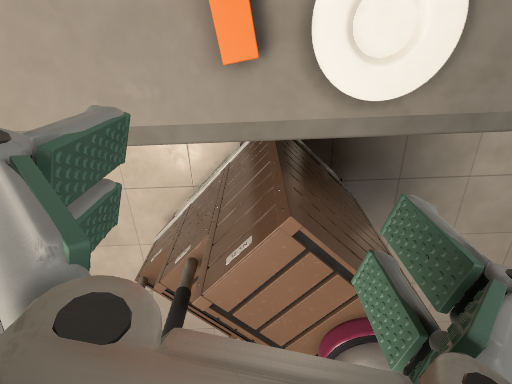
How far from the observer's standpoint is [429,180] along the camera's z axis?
54.48 inches

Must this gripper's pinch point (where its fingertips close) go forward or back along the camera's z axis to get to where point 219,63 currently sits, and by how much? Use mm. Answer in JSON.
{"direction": "forward", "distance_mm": 297}

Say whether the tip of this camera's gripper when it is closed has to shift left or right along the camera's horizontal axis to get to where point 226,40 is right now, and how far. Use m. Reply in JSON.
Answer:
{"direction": "left", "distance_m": 0.039}

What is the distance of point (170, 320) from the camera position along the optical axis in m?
0.609

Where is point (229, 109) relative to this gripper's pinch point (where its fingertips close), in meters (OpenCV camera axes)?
(-0.040, -0.133, 0.326)

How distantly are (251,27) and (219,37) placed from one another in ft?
0.142

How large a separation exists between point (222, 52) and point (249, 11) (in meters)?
0.059

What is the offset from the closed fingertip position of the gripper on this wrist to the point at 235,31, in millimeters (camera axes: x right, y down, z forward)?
(-26, -215, 257)

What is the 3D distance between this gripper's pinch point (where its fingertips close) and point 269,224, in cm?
39.2

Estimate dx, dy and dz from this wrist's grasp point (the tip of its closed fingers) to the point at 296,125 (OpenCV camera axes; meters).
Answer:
(0.063, -0.111, 0.337)

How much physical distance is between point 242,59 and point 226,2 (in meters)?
0.068

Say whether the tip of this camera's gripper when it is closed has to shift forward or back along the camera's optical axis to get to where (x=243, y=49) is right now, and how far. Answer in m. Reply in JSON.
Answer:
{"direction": "forward", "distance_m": 0.266}

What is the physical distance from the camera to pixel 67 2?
1.290ft

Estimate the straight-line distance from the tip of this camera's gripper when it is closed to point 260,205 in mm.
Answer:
481

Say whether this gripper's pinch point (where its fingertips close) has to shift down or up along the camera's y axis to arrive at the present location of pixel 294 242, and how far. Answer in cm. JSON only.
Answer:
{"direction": "down", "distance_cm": 7.7}

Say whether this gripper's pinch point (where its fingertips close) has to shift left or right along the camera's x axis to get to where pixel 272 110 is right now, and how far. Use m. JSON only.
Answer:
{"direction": "right", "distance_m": 0.025}

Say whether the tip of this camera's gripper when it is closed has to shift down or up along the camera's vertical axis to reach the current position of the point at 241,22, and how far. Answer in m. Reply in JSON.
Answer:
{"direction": "up", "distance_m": 0.224}

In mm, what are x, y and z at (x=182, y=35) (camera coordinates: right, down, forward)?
(-101, -216, 411)

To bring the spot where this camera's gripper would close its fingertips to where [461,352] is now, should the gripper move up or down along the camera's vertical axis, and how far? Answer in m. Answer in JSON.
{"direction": "down", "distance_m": 0.024}

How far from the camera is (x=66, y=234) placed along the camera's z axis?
0.048m
